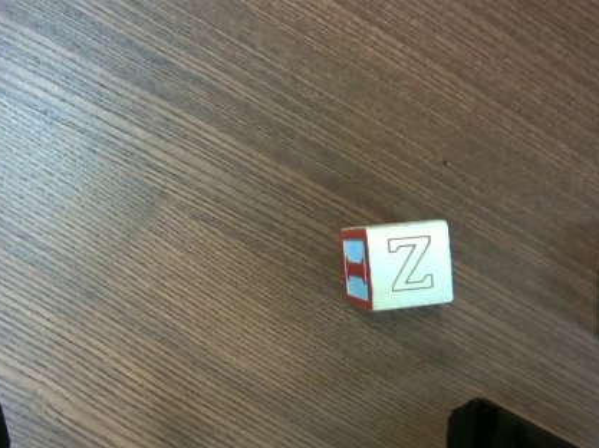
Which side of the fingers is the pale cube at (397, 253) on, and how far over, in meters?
I'd say 0.056m to the right.
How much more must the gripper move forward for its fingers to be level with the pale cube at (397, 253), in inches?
3.0in forward.
